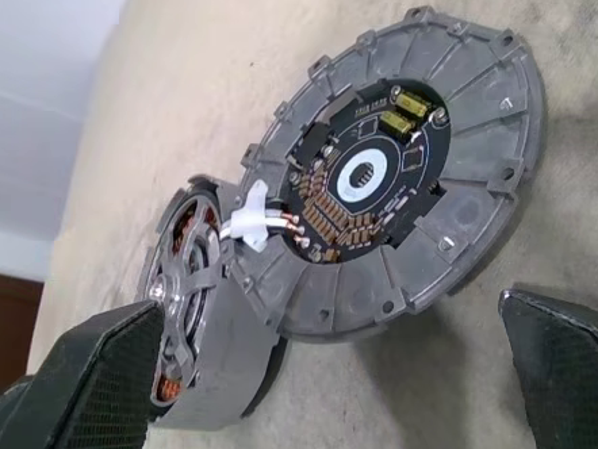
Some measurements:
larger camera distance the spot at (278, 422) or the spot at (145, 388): spot at (278, 422)
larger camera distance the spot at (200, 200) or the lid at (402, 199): spot at (200, 200)
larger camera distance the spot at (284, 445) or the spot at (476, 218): spot at (284, 445)
